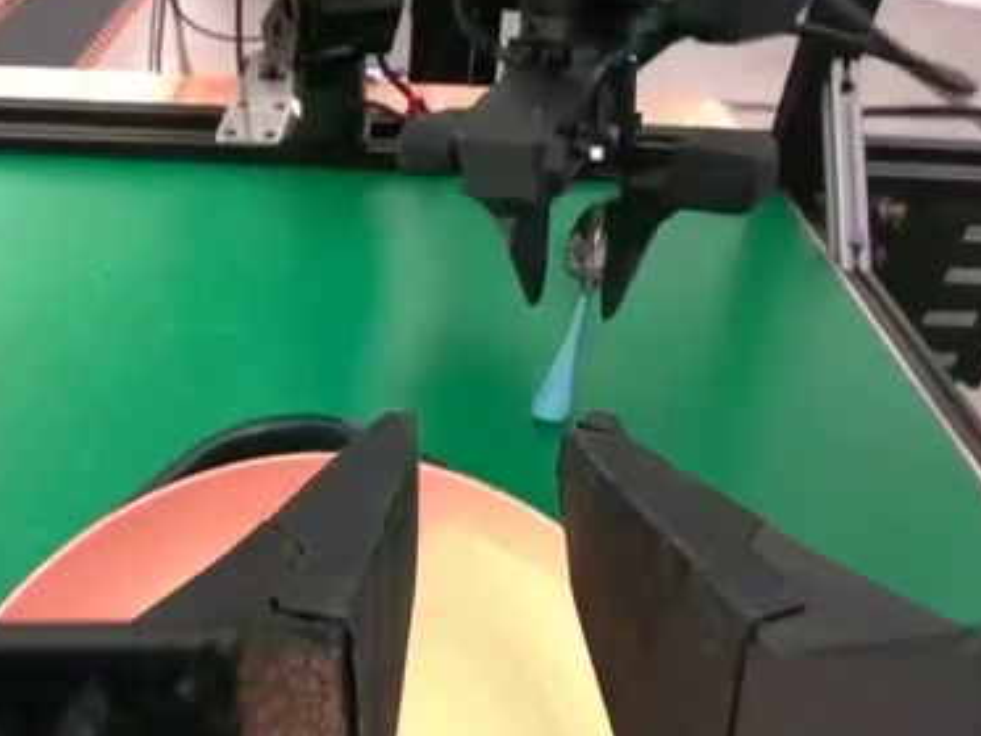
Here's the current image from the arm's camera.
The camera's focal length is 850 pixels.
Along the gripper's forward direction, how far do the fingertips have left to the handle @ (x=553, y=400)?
33.3 cm
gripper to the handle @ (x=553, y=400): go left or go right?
right
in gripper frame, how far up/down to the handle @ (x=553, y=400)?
down: 16.0 cm
